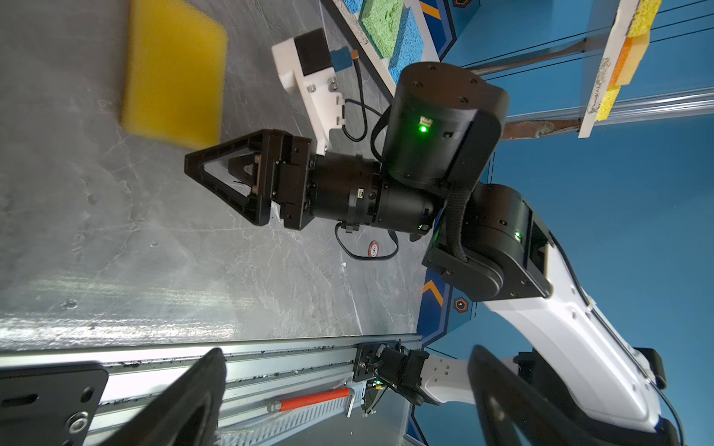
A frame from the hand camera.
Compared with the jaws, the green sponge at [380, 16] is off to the right.
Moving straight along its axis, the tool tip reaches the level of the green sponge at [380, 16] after 15 in.
